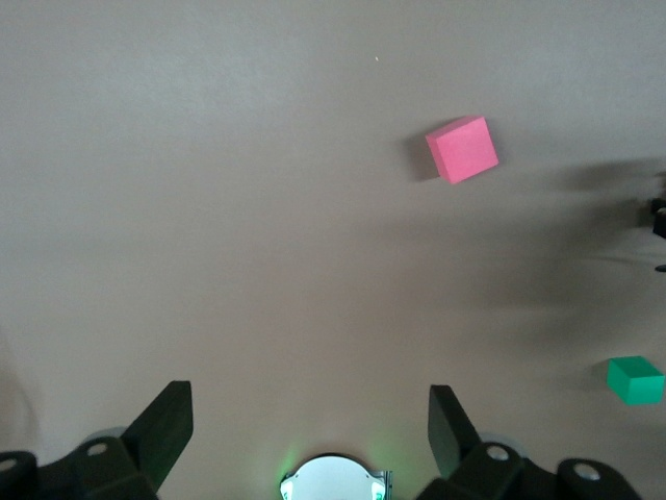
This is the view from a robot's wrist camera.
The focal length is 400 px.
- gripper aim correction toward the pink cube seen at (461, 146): 156 mm to the right / 161 mm up.
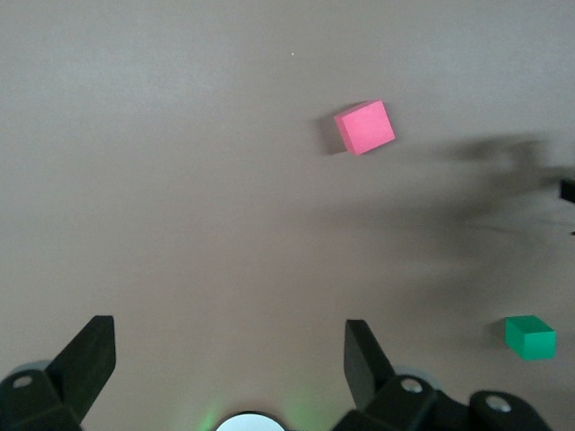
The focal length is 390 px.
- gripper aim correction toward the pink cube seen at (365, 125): 164 mm to the right / 123 mm up.
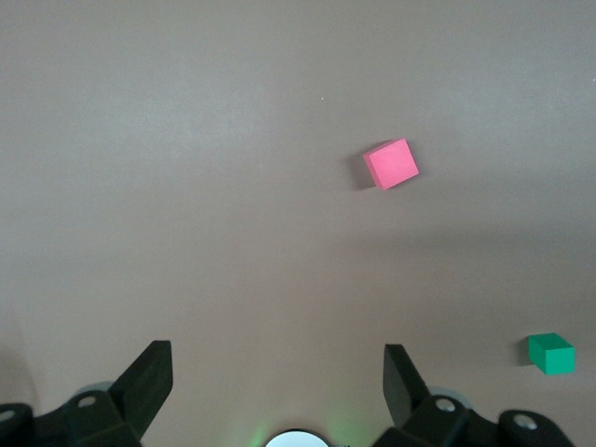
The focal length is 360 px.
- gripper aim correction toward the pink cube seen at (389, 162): 144 mm to the right / 127 mm up.
